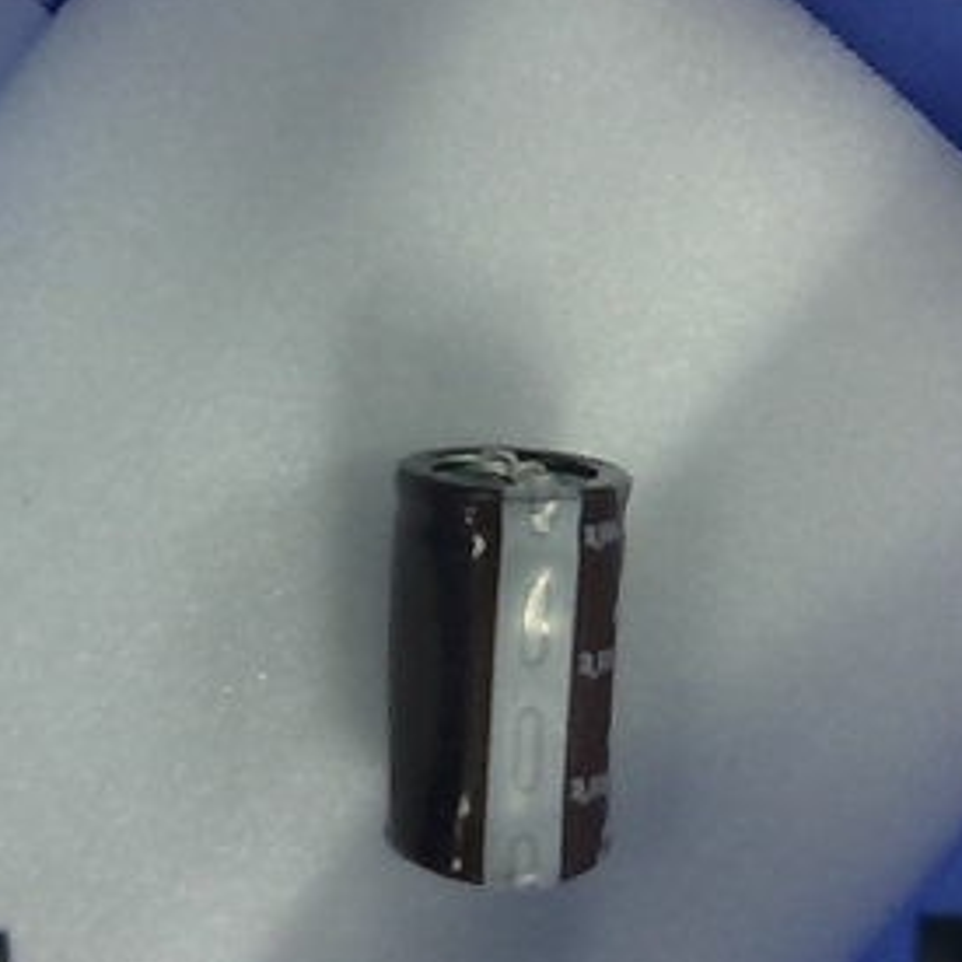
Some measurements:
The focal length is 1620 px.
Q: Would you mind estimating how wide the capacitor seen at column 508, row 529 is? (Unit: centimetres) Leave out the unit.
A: 3.1
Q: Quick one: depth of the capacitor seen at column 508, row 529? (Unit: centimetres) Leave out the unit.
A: 21.1
